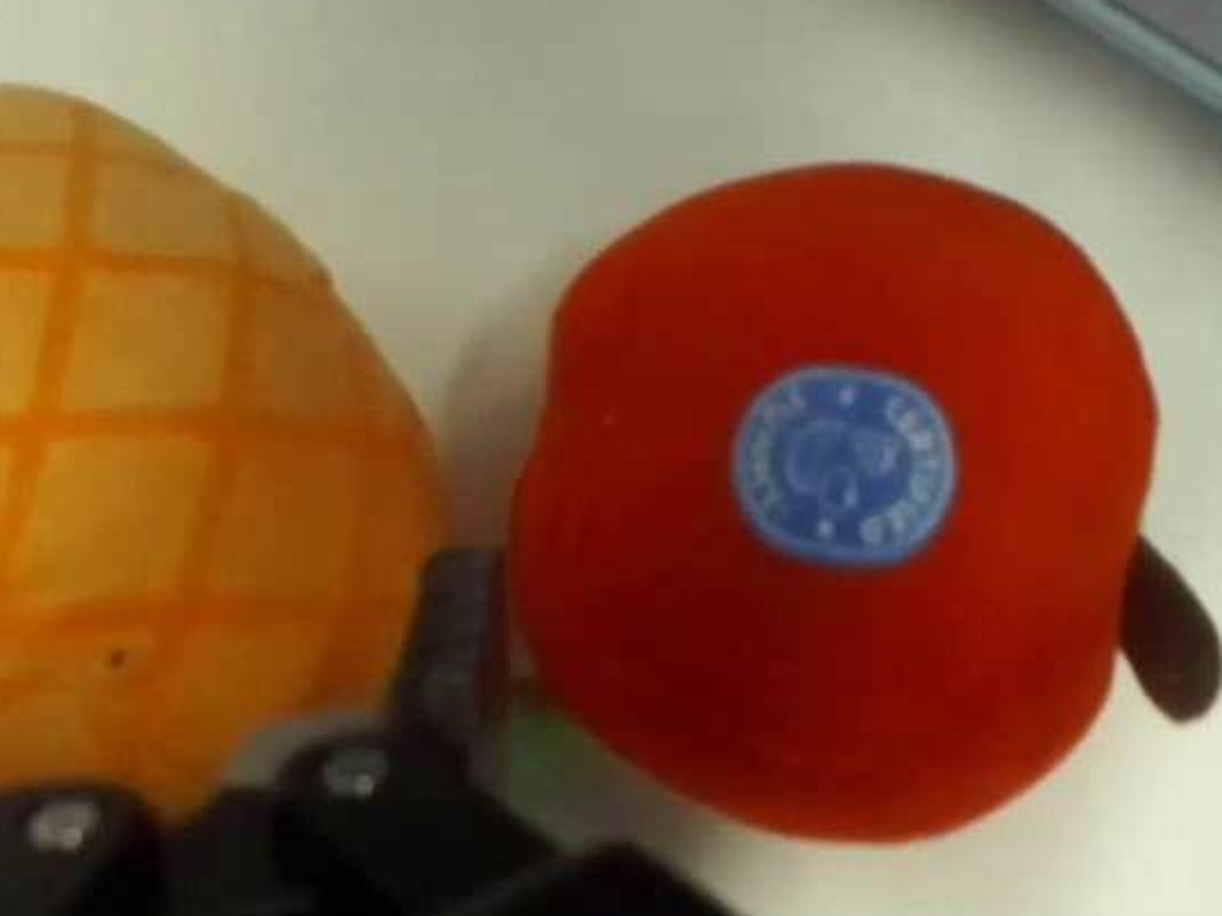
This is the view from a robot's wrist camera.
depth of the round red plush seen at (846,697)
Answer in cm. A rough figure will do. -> 17 cm.
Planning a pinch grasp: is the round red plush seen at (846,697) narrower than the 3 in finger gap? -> Yes.
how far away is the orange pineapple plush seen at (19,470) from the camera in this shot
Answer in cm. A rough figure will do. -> 17 cm.
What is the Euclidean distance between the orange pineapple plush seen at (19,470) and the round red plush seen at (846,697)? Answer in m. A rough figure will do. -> 0.09 m.
